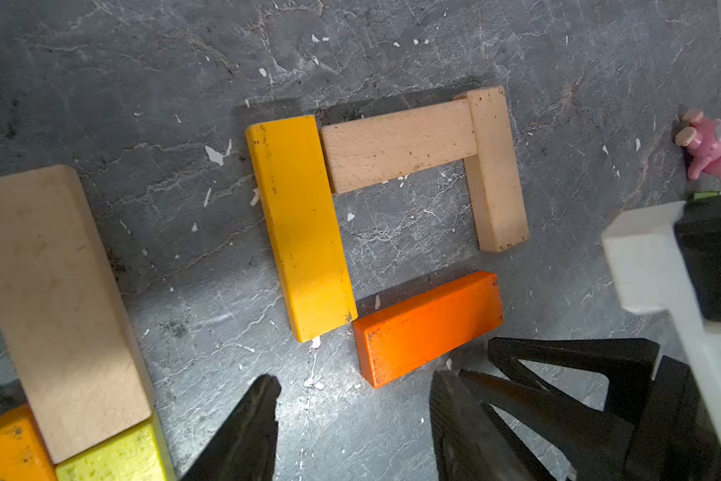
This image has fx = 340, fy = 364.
the yellow bar near (298, 226) left/right of gripper = left
